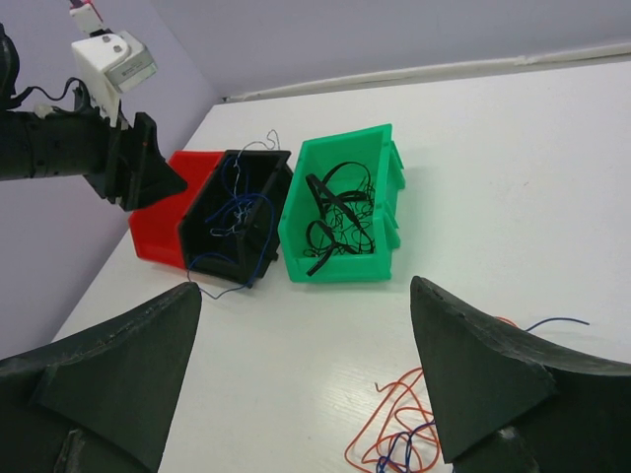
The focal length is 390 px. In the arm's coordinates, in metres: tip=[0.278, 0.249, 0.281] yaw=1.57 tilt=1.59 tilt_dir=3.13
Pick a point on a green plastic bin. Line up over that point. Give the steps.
Green plastic bin: at (369, 147)
Going straight down, the gripper lands at: (445, 442)
Gap right in the picture ≈ -0.006 m
Gap up in the picture ≈ 0.315 m
Picture right, in the arm's axes = (cos(yaw), sin(yaw)) = (cos(1.57), sin(1.57)) = (0.001, 1.000)
Picture up, in the arm's axes = (-sin(yaw), cos(yaw)) = (-1.000, 0.001)
Move = gap right · picture right + gap up · picture up = -0.006 · (0.001, 1.000) + 0.315 · (-1.000, 0.001) = (-0.315, -0.006) m
Goal = tip + move = (0.278, 0.249) + (-0.315, -0.006) = (-0.037, 0.243) m
Length of the move = √((-0.315)² + (-0.006)²) = 0.315 m
Lined up to begin with (within 0.02 m)? 0.315 ≥ 0.02, so no
